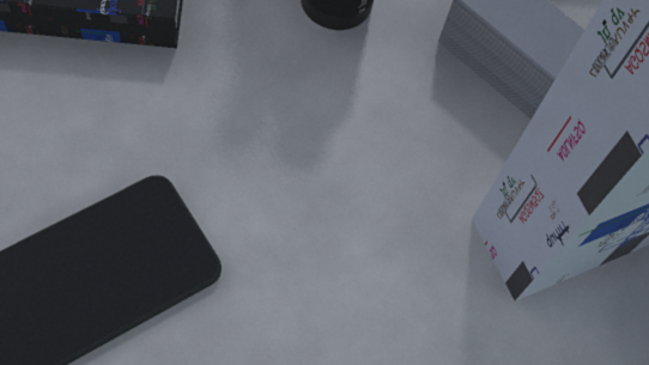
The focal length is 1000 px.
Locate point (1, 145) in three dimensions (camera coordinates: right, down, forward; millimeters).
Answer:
(-191, -22, 601)

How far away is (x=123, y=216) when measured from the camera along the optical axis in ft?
1.906

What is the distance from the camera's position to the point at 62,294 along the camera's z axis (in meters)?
0.558

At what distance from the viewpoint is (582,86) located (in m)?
0.438

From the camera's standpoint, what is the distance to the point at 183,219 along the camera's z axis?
583 millimetres

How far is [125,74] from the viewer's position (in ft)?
2.063

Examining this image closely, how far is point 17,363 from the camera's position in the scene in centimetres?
54.0

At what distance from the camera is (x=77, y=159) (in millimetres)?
602

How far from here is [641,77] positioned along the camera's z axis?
0.394m

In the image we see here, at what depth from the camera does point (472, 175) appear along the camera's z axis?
0.623m
